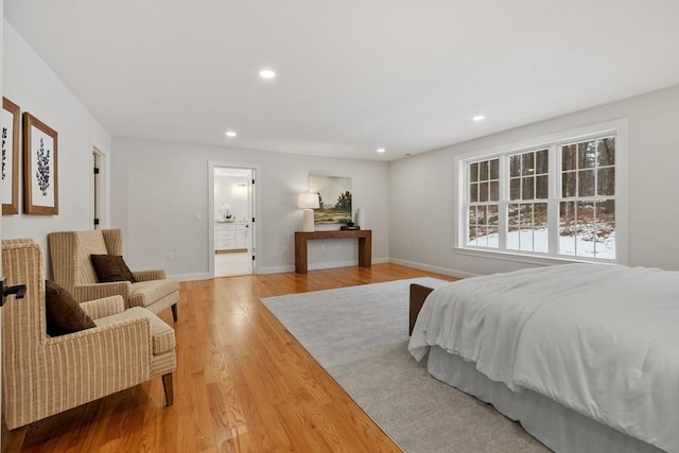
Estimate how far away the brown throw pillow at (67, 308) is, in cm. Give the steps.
Edges: (51, 281), (51, 337)
Physical span ≈ 28.9 cm
Span in the image = 337 - 281 = 56 px
Focal length ≈ 310 px
Distance from the camera = focal length × physical span / span in the image = 310 × 28.9 / 56 = 160.0 cm
